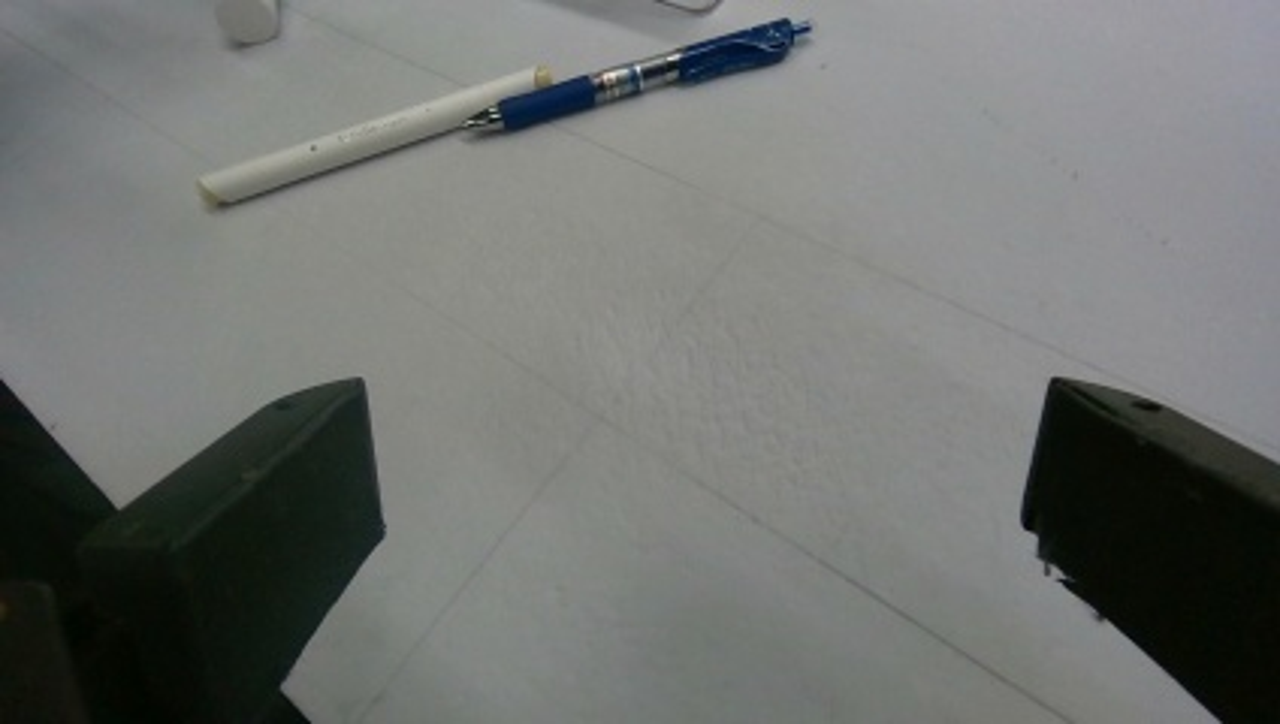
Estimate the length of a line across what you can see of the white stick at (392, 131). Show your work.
Physical size: about 14.6 cm
Edges: (203, 194), (550, 79)
Apparent size = sqrt((550 - 203)^2 + (194 - 79)^2) = 366 px
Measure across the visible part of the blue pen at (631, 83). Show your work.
Physical size: about 14.3 cm
Edges: (473, 128), (807, 33)
Apparent size = sqrt((807 - 473)^2 + (128 - 33)^2) = 347 px
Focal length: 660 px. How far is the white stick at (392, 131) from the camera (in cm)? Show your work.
Distance from the camera = focal length * physical size / apparent size = 660 * 14.6 / 366 = 26.3 cm
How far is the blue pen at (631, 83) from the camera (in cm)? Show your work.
Distance from the camera = focal length * physical size / apparent size = 660 * 14.3 / 347 = 27.2 cm
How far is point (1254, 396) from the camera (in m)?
0.18
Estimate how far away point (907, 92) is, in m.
0.25
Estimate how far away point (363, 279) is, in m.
0.24
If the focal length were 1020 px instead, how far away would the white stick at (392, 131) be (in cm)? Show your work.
Distance from the camera = focal length * physical size / apparent size = 1020 * 14.6 / 366 = 40.7 cm
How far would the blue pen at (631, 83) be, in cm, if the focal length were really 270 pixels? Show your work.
Distance from the camera = focal length * physical size / apparent size = 270 * 14.3 / 347 = 11.1 cm
